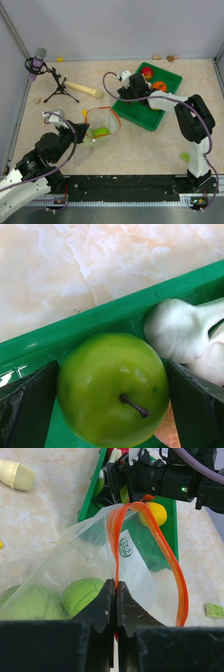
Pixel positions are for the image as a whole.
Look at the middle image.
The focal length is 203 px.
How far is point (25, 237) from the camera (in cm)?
16.8
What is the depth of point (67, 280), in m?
0.177
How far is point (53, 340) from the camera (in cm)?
11.7
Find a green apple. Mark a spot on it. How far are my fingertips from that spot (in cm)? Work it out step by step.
Where the fingertips would meet: pixel (112, 365), depth ≈ 14.9 cm
Green apple: pixel (111, 387), depth ≈ 11.0 cm
Forward = object depth - fingertip depth = 11.0 - 14.9 = -3.9 cm
Right of the fingertips ≈ 0.0 cm
Down from the fingertips ≈ 0.7 cm
Distance = √(forward² + right² + down²) = √((-3.9)² + 0.0² + 0.7²) = 4.0 cm
